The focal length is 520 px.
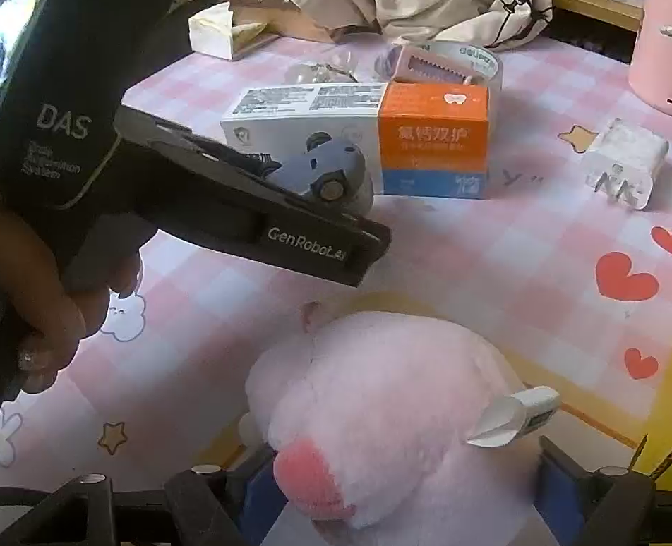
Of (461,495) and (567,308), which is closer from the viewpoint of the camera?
(461,495)

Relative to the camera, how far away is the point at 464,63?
312 millimetres

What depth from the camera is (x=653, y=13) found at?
308mm

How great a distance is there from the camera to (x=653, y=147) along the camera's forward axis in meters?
0.268

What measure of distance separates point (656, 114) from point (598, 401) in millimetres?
269

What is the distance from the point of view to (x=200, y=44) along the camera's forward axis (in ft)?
1.635

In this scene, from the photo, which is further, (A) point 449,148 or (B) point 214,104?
(B) point 214,104

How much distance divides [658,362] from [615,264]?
6.2cm

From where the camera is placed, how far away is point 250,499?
9.6 centimetres

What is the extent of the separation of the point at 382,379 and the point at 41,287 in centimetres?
10.8

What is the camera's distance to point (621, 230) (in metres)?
0.261

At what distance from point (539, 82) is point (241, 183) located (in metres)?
0.319

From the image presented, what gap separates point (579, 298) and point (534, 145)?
0.131 m

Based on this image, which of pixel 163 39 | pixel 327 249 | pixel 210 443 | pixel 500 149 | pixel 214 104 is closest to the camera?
pixel 327 249

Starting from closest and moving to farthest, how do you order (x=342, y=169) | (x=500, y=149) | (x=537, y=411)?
(x=537, y=411) → (x=342, y=169) → (x=500, y=149)

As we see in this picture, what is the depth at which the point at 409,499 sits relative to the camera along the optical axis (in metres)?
0.101

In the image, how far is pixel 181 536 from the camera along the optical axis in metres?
0.071

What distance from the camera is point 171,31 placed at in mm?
513

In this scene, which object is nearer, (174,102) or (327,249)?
(327,249)

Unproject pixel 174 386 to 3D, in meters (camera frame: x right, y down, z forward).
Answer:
(-0.076, 0.051, 0.233)

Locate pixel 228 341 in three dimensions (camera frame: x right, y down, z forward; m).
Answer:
(-0.051, 0.032, 0.246)

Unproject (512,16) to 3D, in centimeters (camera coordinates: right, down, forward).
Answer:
(14.5, -22.8, 40.4)

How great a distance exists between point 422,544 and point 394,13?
439 mm
